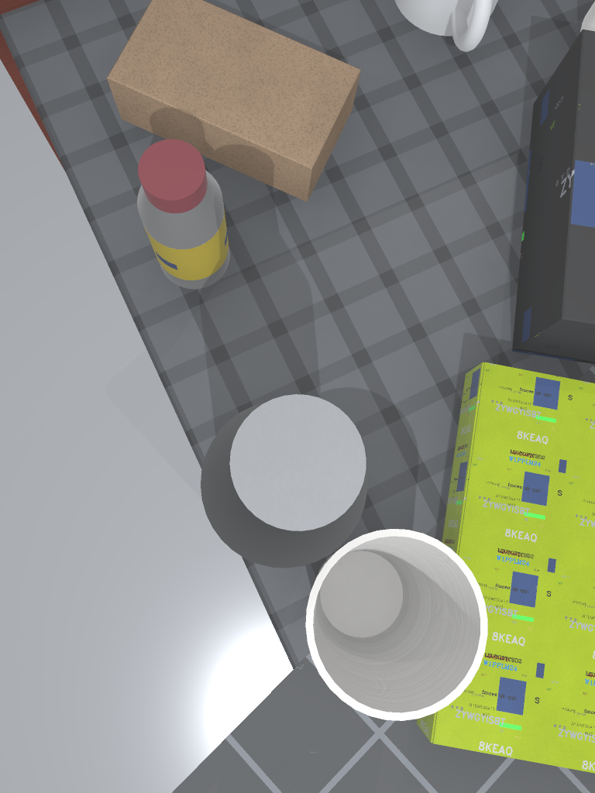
Question: Jaw opening for the bottle at 183,214?
A: 8.2 centimetres
B: 2.0 centimetres
C: 1.0 centimetres
D: 4.1 centimetres
Answer: D

Question: Jaw opening for the cup at 397,624?
A: 5.1 centimetres
B: 7.3 centimetres
Answer: B

Question: Find the depth of the bottle at 183,214.
A: 30.8 centimetres
B: 19.9 centimetres
Answer: A

